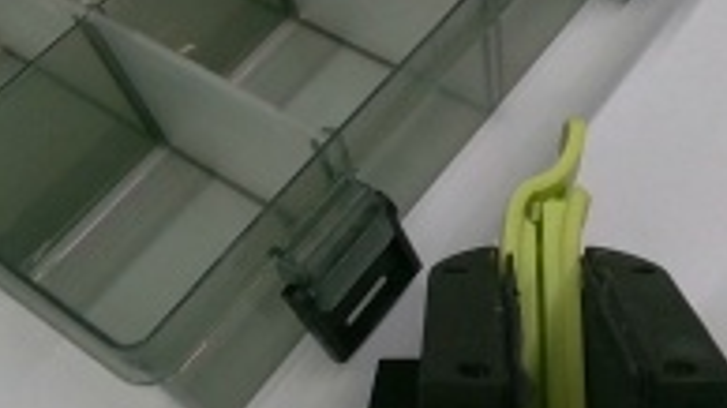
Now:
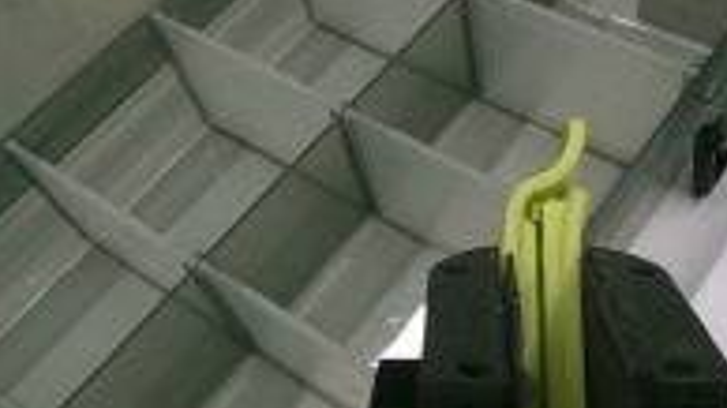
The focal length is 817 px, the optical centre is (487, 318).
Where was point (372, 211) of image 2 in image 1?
[289, 11]
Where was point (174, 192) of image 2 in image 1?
[90, 0]
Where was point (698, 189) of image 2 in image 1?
out of view
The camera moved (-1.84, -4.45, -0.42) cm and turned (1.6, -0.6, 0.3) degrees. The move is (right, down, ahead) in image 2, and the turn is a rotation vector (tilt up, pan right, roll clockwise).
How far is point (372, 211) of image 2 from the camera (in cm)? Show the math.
In image 1: (289, 11)
Lens distortion: small
Corrected for the turn = (289, 11) rotated by (-1.6, 0.6, -0.3) degrees = (298, 38)
Disparity in y = 38 - 211 = -173 px
Pixels from centre = 38 - 318 = -280 px
Depth = (focal length × move down - pixels from centre × move ahead) / disparity = (817 × (-4.45) - (-280) × (-0.42)) / (-173) = (-3635.65 - 117.6) / (-173) = -3753.25 / (-173) = 21.7 cm
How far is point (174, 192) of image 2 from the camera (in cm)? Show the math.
In image 1: (90, 0)
Lens distortion: small
Corrected for the turn = (90, 0) rotated by (-1.6, 0.6, -0.3) degrees = (103, 30)
Disparity in y = 30 - 192 = -162 px
Pixels from centre = 30 - 318 = -288 px
Depth = (focal length × move down - pixels from centre × move ahead) / disparity = (817 × (-4.45) - (-288) × (-0.42)) / (-162) = (-3635.65 - 120.96) / (-162) = -3756.61 / (-162) = 23.2 cm
